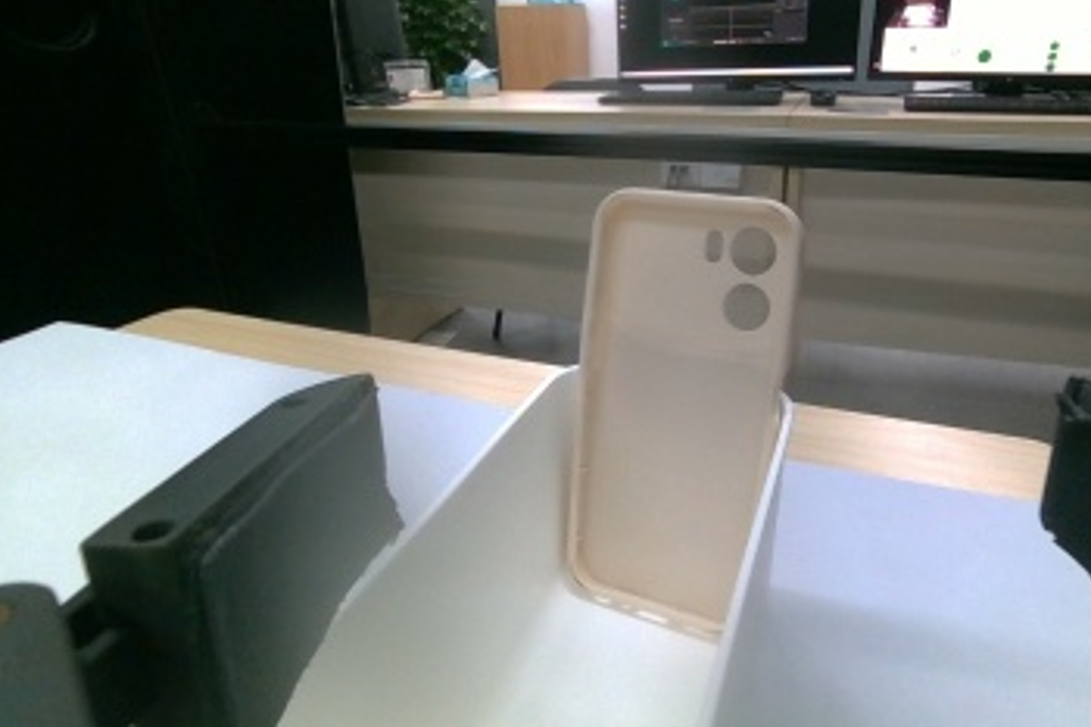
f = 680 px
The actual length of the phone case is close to 17.0 cm.
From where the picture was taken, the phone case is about 26.4 cm away.
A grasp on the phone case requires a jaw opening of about 8.0 cm.
